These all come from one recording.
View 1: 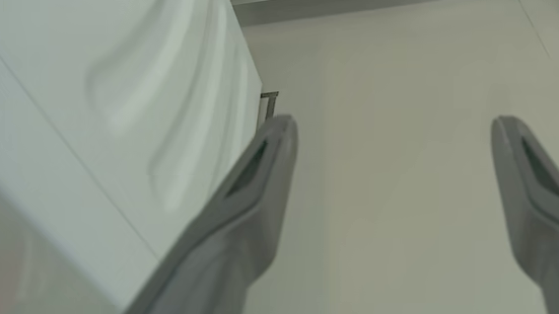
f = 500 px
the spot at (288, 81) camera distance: 86 cm
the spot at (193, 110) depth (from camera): 54 cm
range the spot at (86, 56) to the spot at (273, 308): 34 cm
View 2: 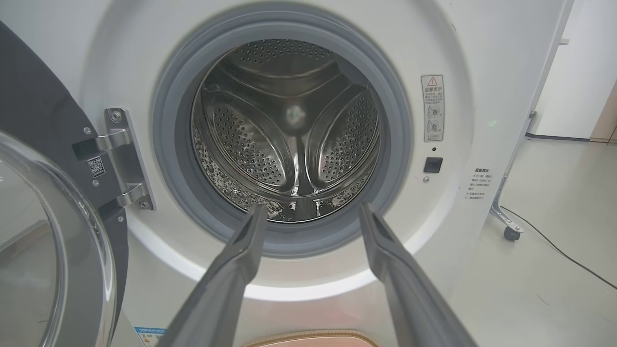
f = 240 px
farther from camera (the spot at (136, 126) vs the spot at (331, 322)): the spot at (331, 322)
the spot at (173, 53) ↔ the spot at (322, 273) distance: 37 cm
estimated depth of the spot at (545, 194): 124 cm
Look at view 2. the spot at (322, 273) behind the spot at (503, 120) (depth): 11 cm
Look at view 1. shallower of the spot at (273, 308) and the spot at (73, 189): the spot at (73, 189)
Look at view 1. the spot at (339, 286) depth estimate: 57 cm
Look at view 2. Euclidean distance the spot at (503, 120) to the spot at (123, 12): 44 cm
